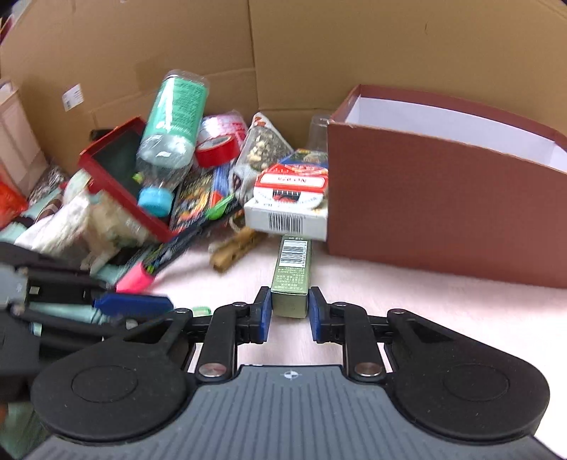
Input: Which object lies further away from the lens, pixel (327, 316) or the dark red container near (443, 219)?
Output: The dark red container near (443, 219).
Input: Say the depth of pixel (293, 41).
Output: Around 268 millimeters.
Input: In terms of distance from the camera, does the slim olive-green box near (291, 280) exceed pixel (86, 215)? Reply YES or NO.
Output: NO.
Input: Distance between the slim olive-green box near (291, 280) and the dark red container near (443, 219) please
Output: Around 110 millimeters.
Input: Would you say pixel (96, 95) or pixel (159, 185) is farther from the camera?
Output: Pixel (96, 95).
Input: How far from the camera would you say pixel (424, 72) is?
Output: Around 249 millimeters.
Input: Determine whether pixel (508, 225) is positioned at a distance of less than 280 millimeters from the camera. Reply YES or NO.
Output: YES.
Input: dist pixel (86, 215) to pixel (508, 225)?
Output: Around 349 millimeters.
